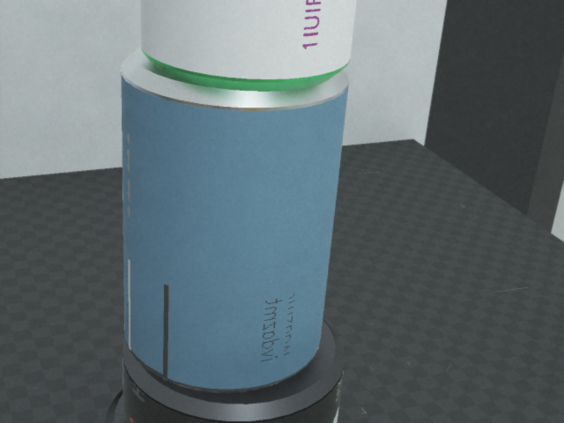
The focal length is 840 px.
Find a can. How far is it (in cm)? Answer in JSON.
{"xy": [226, 226], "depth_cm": 25.7}
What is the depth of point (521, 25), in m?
1.740
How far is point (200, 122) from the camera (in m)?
0.243
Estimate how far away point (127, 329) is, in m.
0.301
